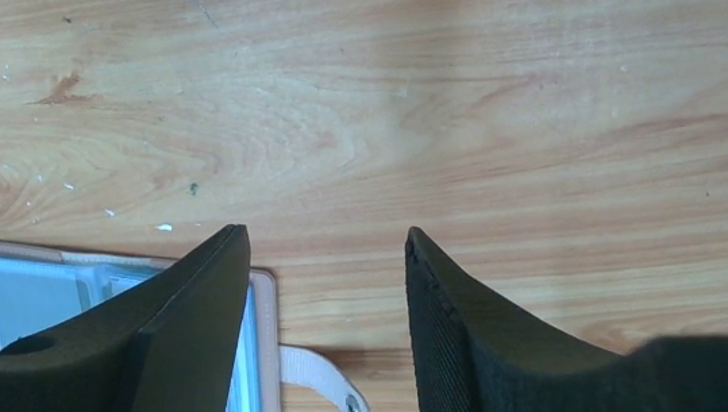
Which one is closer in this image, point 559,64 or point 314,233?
point 559,64

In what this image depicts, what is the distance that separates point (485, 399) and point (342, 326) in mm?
206

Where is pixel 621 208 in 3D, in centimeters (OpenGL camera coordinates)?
(9.8, -0.1, -22.4)

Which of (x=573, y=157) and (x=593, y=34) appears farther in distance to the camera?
(x=573, y=157)

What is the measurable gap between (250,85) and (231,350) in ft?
0.396

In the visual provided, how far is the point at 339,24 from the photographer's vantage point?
0.679 ft

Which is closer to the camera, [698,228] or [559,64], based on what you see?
[559,64]

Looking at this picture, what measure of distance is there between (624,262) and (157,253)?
7.85 inches

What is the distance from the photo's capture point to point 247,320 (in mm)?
262

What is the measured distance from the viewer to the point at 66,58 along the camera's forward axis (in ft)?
0.743

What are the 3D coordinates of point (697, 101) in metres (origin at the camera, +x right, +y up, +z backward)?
(0.116, 0.037, -0.203)

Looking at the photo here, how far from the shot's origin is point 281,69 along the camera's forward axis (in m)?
0.217

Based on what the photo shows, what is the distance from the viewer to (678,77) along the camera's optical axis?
7.89 inches

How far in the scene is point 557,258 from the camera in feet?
0.778

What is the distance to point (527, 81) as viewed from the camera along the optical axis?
0.681 feet

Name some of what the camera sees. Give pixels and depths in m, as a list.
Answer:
- tabletop (454, 47): 0.206 m

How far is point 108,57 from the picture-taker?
22.4cm

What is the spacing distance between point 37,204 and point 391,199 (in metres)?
0.162
